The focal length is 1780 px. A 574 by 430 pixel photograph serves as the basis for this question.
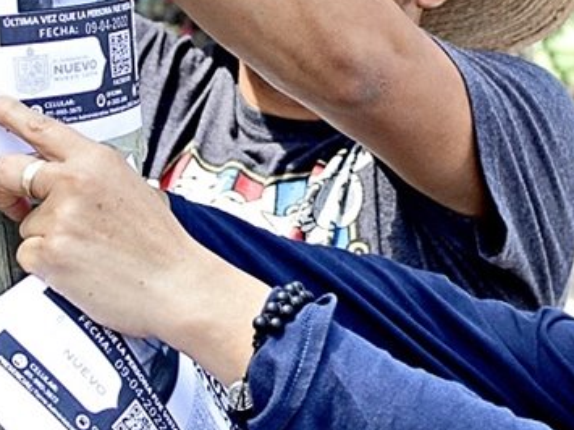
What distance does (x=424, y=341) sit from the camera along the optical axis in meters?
1.95

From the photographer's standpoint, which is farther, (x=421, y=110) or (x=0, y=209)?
(x=421, y=110)

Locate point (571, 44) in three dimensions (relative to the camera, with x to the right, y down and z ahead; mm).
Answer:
(2853, -1710, 17657)

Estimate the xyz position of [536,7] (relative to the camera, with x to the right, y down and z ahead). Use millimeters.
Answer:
(379, -316, 2681)

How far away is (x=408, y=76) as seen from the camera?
1.95 metres

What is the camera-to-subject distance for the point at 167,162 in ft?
8.13

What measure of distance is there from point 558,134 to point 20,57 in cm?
89

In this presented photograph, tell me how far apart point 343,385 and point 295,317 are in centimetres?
8

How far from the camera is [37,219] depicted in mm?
1536

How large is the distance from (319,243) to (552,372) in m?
0.36

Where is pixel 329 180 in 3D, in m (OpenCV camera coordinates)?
(0.05, -0.05, 2.32)

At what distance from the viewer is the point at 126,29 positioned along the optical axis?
1622mm

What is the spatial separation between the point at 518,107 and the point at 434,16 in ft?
1.86

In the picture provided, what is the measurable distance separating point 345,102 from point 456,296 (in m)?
0.27

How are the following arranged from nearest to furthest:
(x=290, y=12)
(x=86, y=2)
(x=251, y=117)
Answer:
1. (x=86, y=2)
2. (x=290, y=12)
3. (x=251, y=117)

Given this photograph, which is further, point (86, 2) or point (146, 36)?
point (146, 36)

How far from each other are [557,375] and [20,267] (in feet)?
2.38

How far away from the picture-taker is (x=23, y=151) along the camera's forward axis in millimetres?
1551

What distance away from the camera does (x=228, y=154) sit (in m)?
2.40

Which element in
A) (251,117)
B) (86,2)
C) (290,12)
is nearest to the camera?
(86,2)

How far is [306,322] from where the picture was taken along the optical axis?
150 centimetres

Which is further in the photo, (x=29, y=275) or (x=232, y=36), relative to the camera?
(x=232, y=36)

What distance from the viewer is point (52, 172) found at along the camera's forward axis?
1.52 metres
